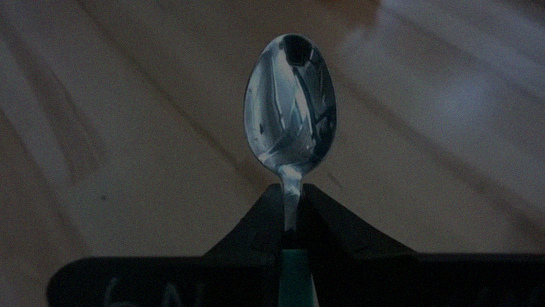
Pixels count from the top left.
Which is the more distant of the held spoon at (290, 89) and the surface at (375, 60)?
The surface at (375, 60) is further away.
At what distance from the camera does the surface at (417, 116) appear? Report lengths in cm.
Roughly 21 cm.
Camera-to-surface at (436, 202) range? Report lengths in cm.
Roughly 18 cm from the viewpoint.
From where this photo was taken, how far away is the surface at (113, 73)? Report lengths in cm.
The camera is 23 cm from the surface at (113, 73).
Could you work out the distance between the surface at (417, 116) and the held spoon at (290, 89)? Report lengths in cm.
Looks like 15 cm.
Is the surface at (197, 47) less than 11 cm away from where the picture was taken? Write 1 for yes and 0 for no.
0
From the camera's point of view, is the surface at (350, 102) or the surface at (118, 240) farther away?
The surface at (350, 102) is further away.
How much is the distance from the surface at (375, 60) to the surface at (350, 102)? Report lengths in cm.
That's roughly 5 cm.
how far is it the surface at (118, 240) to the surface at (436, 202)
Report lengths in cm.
Around 21 cm.
